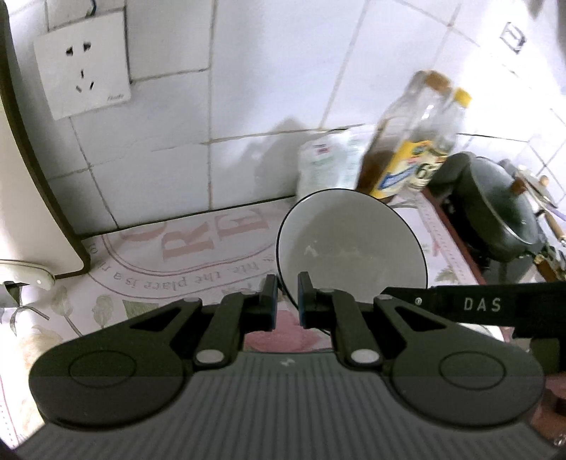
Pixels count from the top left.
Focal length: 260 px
From this vantage point, how far off is the dark wok near (495, 208)?
Around 41.0 cm.
what's the real distance the dark wok near (495, 208) to pixel (200, 17)
Roughly 57.5 cm.
Distance from camera: which is greater, pixel (349, 332) or pixel (312, 303)?
Pixel (312, 303), I'd say.
30 cm: is pixel (234, 36) farther than that from the camera? (yes/no)
no
Range to pixel (200, 17)?
Roughly 16.9 cm.
What is the true 3D distance from pixel (276, 36) to pixel (349, 332)?
They're about 25.6 cm apart.
how far away is pixel (234, 36) from pixel (81, 75)
Straight line: 14.6 cm.
what depth is pixel (139, 299) at
Roughly 29.8 cm.
